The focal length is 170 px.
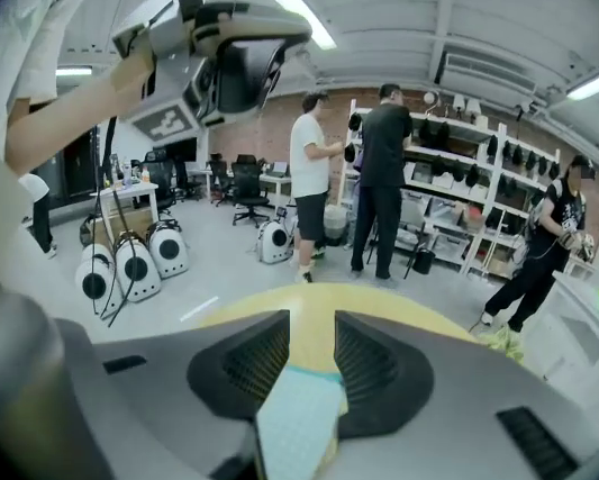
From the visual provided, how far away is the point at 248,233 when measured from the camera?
2456mm

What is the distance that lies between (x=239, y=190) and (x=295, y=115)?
2.03 metres

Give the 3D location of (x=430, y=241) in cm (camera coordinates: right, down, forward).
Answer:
(175.7, 4.0, 192.1)

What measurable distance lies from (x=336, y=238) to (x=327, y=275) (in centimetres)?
72.5

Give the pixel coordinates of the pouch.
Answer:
(291, 429)

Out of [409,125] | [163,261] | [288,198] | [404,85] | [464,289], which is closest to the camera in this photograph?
[409,125]

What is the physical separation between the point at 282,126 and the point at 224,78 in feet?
13.23

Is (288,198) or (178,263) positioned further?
(288,198)

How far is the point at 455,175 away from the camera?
4.996 feet

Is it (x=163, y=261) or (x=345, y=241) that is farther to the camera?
(x=345, y=241)

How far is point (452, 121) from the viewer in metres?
1.33

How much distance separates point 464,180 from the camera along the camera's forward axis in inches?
58.97

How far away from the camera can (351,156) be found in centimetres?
212.8

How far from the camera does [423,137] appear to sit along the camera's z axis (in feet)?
5.35

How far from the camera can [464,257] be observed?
70.47 inches

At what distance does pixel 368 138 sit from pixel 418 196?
1.21 meters

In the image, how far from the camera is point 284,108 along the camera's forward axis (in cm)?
316.0

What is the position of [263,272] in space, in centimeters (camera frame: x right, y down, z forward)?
(-35.9, 32.7, 168.4)
